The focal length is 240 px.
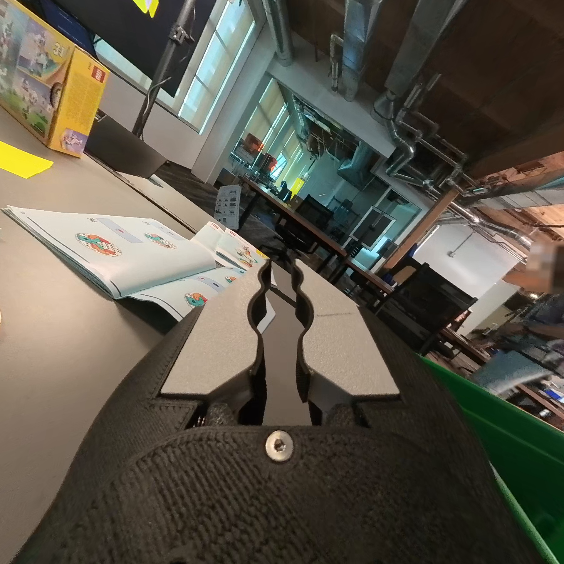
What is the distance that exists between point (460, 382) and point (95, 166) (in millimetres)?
594

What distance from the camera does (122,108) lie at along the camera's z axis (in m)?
3.18

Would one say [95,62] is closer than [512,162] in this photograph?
Yes

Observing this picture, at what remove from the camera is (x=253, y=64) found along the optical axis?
14.671ft

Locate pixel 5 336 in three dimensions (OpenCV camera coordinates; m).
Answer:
(-0.151, 0.030, 0.130)

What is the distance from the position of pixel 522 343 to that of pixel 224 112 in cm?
570.8

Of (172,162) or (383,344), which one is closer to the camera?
(383,344)

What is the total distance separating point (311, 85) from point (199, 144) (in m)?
2.46

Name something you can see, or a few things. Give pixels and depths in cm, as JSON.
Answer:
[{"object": "open instruction booklet", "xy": [122, 256], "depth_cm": 23.5}, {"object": "green bin", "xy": [503, 442], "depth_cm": 22.2}]

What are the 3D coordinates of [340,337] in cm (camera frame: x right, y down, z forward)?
(2.0, 1.9, 8.1)

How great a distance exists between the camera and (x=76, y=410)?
0.12 m

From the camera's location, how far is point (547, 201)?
298.3 centimetres

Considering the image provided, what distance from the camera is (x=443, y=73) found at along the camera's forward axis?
3047mm

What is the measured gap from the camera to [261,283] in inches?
4.39

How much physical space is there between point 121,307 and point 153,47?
2.25 meters

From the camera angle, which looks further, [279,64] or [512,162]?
[279,64]

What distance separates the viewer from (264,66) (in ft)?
14.56

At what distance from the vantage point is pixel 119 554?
38 mm
